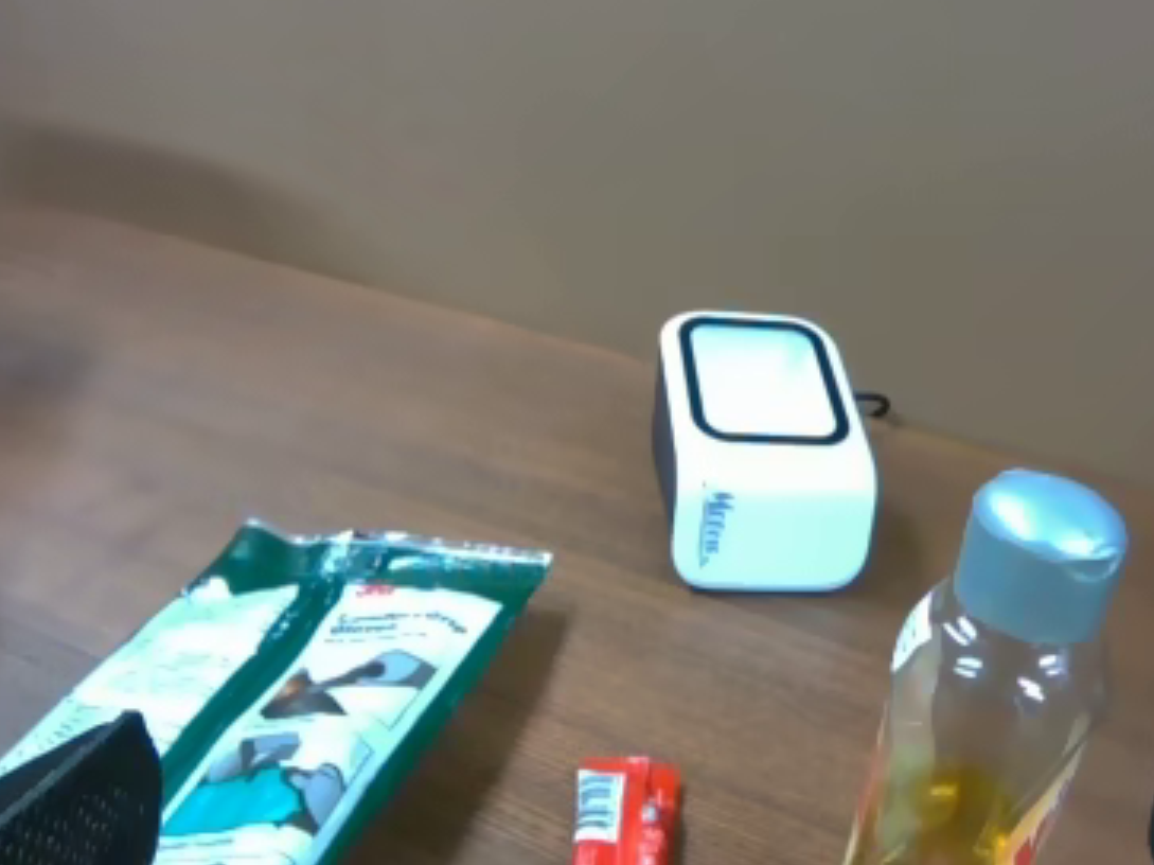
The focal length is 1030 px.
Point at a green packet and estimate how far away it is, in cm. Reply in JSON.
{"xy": [297, 672], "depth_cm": 34.1}
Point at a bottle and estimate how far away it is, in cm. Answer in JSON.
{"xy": [996, 701], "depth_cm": 20.7}
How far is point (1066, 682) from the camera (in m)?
0.209
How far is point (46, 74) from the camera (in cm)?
80.4
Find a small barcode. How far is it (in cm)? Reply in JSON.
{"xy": [599, 787], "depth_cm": 32.8}
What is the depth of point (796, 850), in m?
0.329
